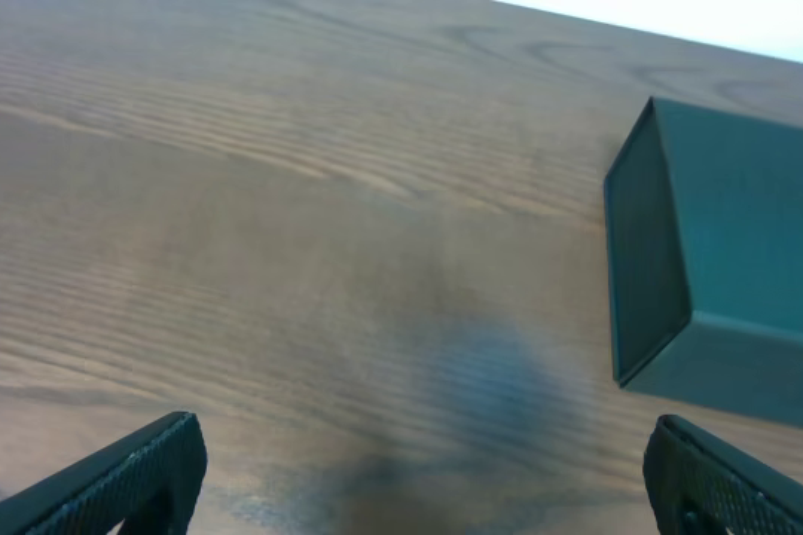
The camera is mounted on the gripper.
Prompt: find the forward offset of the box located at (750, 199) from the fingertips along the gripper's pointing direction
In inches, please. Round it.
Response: 7 in.

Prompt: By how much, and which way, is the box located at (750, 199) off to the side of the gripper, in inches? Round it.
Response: Around 7 in right.

